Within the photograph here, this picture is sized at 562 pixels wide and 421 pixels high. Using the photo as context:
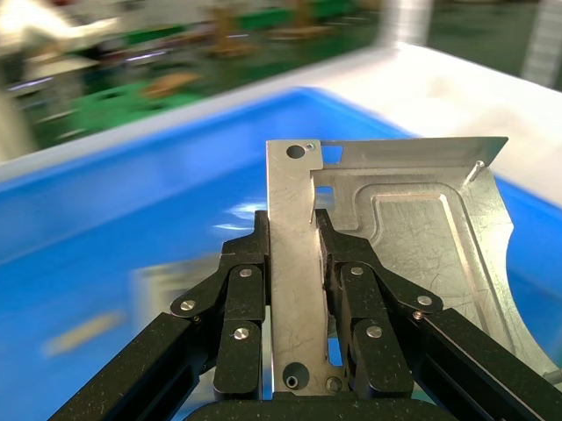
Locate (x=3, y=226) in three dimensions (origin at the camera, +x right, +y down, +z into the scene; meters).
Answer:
(-0.247, 0.014, 0.326)

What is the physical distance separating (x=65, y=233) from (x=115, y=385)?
33.1 centimetres

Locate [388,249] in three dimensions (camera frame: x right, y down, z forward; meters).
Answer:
(0.048, 0.018, 0.173)

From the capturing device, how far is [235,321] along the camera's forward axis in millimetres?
99

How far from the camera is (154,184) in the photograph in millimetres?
402

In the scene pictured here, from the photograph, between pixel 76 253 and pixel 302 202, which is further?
pixel 76 253

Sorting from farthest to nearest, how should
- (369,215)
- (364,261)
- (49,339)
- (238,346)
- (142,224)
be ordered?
1. (142,224)
2. (49,339)
3. (369,215)
4. (364,261)
5. (238,346)

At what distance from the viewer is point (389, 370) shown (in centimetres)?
8.5

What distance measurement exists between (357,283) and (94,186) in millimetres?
328

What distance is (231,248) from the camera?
0.443 ft

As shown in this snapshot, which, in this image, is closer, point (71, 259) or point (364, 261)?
point (364, 261)

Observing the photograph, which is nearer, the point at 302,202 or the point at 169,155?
the point at 302,202

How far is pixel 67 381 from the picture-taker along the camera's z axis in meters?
0.26

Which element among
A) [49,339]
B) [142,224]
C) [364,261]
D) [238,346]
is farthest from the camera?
[142,224]

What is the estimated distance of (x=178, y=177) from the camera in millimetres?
416

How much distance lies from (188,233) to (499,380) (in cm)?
32.1

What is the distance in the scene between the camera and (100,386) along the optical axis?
0.08 meters

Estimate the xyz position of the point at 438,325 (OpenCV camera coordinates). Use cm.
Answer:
(4.0, 3.0, 9.8)

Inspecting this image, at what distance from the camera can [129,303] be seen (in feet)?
1.01

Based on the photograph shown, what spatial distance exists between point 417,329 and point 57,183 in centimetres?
34.7

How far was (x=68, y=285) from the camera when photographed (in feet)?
1.05

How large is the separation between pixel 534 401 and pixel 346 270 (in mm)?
56
